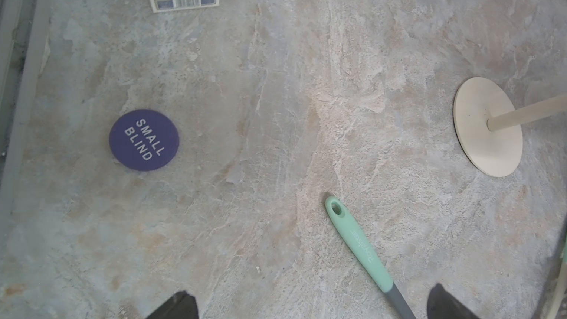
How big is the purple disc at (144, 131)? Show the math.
Actual span ~ 4.7 cm
Endpoints: (144, 109), (144, 171)
Span in the image = 171 - 109 = 62 px
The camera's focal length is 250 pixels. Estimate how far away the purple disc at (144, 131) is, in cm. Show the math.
Distance from the camera = focal length * actual span / span in the image = 250 * 4.7 / 62 = 19.0 cm
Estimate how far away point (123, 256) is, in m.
0.18
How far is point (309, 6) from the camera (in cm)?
28.5
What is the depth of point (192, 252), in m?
0.20
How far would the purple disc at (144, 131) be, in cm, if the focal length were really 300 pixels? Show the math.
Distance from the camera = focal length * actual span / span in the image = 300 * 4.7 / 62 = 22.7 cm
